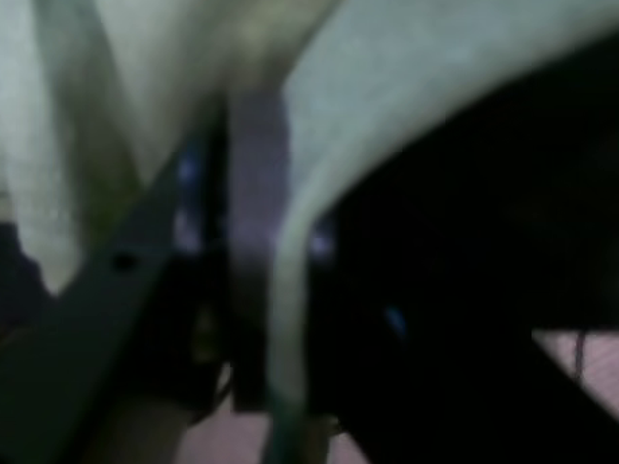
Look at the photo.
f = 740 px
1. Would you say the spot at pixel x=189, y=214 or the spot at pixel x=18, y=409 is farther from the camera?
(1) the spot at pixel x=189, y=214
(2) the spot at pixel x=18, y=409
1
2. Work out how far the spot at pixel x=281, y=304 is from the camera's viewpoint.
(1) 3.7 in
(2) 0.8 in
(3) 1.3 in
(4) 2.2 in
1
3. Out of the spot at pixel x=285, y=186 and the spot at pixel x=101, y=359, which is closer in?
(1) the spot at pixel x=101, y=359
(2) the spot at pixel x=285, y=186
1
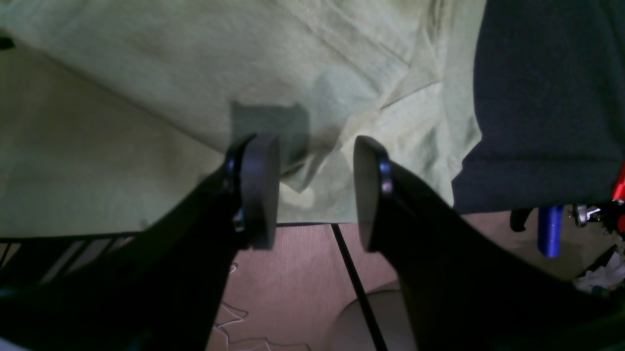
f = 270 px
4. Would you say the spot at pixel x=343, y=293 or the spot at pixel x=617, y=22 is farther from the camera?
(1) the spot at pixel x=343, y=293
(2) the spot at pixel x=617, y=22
1
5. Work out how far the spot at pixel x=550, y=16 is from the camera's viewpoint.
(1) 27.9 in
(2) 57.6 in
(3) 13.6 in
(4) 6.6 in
4
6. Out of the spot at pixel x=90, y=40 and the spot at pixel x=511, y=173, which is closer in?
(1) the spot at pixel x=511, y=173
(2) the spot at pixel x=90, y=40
2
